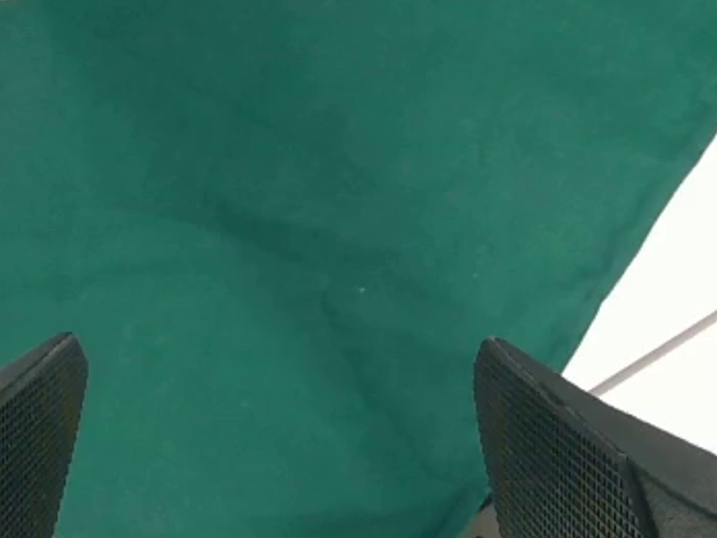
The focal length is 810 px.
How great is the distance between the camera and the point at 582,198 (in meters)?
0.36

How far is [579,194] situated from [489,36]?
0.266ft

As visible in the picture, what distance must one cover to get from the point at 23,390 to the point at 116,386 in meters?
0.24

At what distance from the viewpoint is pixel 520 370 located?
0.13 m

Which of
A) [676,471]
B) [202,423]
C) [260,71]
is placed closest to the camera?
[676,471]

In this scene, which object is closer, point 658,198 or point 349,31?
point 349,31

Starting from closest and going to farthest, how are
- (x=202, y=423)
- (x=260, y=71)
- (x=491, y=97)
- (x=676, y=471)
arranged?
(x=676, y=471)
(x=260, y=71)
(x=491, y=97)
(x=202, y=423)

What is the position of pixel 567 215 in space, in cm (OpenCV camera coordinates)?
(9.0, -2.3, 35.7)

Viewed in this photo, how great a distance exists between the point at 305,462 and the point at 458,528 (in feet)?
0.29

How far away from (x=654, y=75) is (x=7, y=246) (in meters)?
0.27

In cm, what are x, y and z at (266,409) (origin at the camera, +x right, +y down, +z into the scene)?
(-4.2, 6.3, 36.0)

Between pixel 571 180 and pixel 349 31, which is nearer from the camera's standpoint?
pixel 349 31

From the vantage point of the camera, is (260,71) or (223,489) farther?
(223,489)

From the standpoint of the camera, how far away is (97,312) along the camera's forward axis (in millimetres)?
328

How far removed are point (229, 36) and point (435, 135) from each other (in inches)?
3.63

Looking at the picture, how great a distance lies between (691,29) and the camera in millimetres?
338

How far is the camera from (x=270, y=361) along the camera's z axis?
1.158 feet

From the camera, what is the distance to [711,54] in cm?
34.4

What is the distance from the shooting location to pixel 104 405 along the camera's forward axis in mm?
343

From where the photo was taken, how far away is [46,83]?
29.1 cm

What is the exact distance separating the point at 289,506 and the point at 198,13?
22.6 cm

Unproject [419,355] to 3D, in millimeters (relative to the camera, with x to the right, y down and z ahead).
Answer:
(27, 39, 366)

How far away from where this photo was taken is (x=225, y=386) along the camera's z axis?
352 millimetres
